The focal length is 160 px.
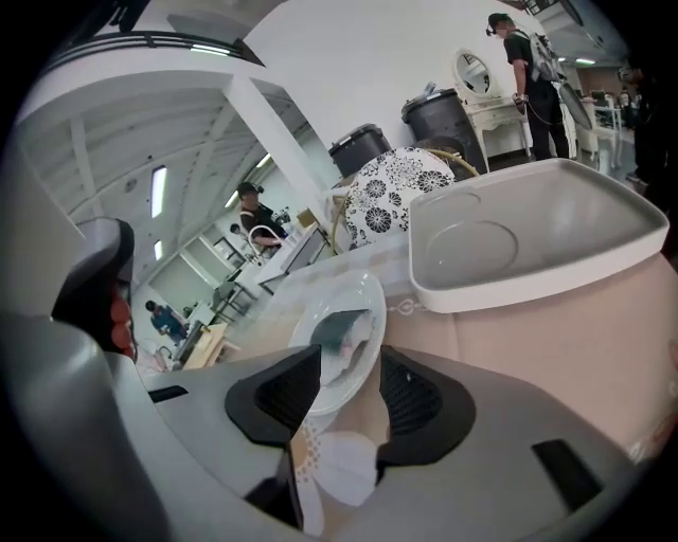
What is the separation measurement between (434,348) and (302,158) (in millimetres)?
1705

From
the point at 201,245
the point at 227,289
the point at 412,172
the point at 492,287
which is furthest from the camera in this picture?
the point at 201,245

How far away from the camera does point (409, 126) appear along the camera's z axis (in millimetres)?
1094

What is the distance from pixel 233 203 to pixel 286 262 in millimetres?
5143

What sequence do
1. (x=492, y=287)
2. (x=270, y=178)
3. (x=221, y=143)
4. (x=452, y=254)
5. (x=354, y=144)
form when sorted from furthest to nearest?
(x=270, y=178), (x=221, y=143), (x=354, y=144), (x=452, y=254), (x=492, y=287)

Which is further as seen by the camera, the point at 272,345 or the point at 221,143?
the point at 221,143

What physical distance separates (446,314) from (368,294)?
79 millimetres

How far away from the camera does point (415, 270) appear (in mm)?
129

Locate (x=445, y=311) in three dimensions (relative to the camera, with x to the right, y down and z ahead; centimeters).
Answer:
(7.5, 3.1, 10.3)

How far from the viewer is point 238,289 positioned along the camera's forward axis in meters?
3.071

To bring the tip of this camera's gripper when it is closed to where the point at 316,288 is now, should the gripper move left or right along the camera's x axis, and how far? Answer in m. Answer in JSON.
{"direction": "left", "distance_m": 0.037}

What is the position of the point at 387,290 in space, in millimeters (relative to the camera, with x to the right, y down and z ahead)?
(48, 23, 170)

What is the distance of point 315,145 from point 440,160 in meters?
4.494

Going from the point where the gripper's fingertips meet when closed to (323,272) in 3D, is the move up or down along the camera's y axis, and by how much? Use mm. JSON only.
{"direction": "up", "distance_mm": 47}

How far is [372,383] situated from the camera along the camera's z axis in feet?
0.369

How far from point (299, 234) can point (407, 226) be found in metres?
1.018

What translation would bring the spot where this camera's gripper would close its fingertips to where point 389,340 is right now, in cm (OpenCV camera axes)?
(4.7, 0.9, 2.3)

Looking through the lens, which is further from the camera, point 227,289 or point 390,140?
point 227,289

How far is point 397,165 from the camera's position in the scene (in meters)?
0.439

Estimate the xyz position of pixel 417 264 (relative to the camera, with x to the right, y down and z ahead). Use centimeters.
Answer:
(6.8, -0.5, 13.7)

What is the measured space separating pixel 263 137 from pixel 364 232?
149.8cm

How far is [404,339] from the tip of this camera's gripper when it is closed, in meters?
0.061

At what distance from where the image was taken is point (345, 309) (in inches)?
7.12

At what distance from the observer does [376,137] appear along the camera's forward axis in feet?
3.837

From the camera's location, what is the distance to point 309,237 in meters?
1.354

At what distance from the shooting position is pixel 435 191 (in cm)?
21.9

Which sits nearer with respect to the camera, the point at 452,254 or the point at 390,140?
the point at 452,254
